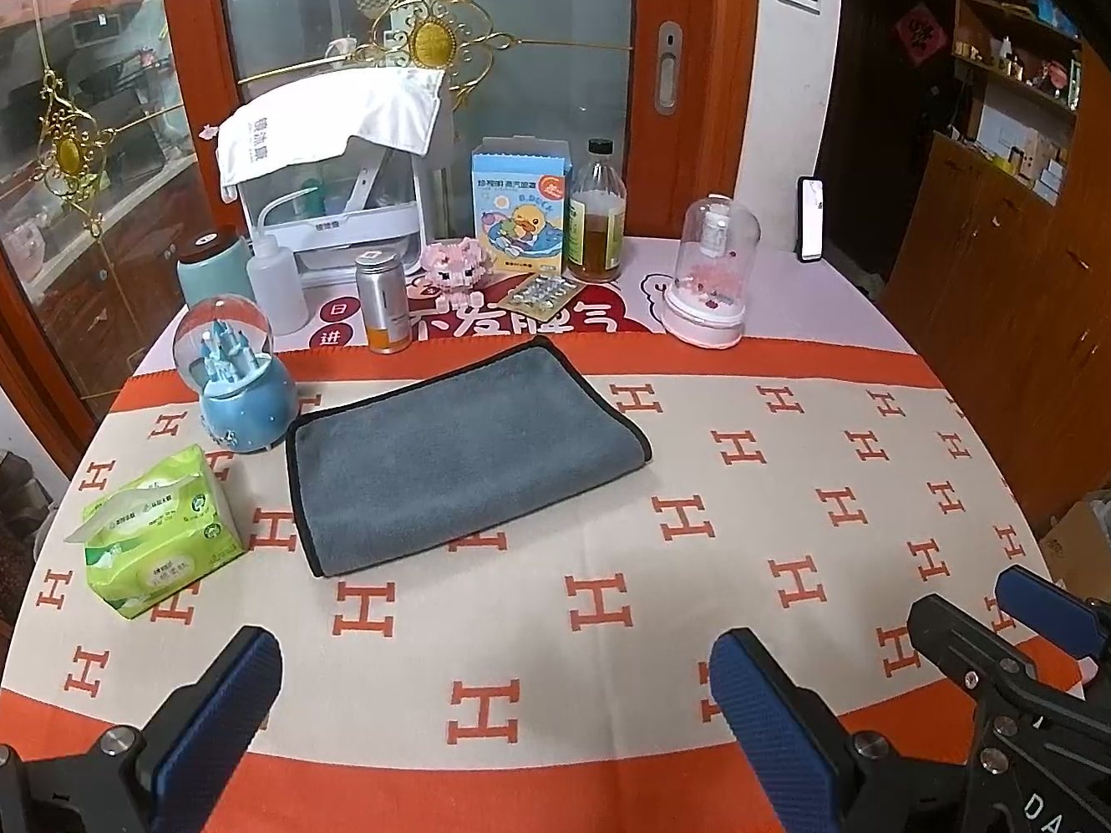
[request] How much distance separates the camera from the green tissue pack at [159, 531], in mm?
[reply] It's roughly 348 millimeters from the lens.
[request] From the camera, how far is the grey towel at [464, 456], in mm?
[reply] Looks like 449 millimeters.
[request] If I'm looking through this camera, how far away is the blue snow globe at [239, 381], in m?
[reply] The blue snow globe at [239, 381] sits about 0.434 meters away.
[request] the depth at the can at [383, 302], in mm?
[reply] About 521 millimeters from the camera.
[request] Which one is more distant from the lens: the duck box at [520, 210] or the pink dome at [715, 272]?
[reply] Looks like the duck box.
